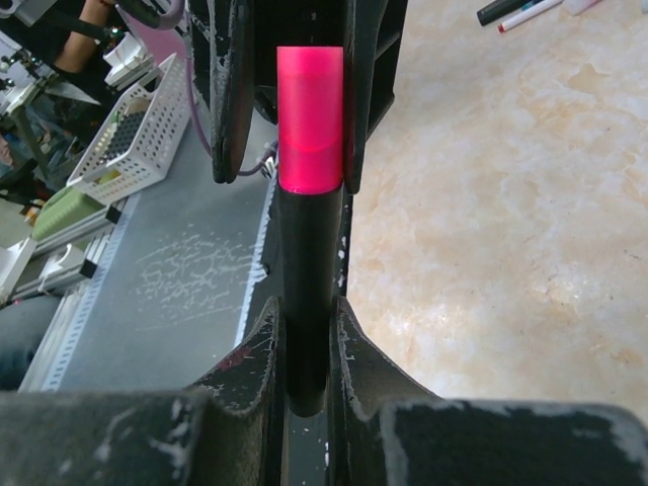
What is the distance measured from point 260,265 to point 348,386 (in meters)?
0.436

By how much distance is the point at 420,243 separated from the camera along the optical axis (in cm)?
40.4

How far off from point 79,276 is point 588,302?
0.744 meters

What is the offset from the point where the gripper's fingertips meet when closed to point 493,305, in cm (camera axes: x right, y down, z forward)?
(13.3, 2.6, 18.3)

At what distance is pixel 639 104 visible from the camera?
35.3cm

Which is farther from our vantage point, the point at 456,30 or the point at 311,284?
the point at 456,30

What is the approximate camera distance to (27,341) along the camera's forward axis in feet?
2.424

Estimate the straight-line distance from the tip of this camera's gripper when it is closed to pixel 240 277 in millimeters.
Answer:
378

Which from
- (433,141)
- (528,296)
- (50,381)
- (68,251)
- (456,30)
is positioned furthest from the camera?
(68,251)

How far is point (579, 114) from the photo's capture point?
0.380 m

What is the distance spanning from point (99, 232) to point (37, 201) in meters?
2.661

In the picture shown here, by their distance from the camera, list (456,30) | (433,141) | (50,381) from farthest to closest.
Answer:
(50,381) > (456,30) > (433,141)

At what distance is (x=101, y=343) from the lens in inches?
24.12

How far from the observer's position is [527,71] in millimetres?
444

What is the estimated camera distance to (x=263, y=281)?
0.486 meters

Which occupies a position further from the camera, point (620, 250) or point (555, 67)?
point (555, 67)

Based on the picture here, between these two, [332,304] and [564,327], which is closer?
[332,304]

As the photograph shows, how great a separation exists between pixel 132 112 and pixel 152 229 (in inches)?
13.24

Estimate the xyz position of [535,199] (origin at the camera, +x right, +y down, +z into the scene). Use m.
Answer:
(0.174, -0.035, 0.360)

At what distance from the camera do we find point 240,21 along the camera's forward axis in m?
0.107

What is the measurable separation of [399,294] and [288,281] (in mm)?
283

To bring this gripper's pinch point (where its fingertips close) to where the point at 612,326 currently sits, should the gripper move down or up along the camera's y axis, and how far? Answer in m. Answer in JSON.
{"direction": "down", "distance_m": 0.032}

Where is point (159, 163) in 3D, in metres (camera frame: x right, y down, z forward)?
(-0.298, -0.143, 0.791)

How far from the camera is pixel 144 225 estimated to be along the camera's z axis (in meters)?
0.743

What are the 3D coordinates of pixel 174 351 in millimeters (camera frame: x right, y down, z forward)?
(-175, 127, 510)

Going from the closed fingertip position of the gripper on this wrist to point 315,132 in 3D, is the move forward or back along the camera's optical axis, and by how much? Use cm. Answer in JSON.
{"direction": "back", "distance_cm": 5.1}
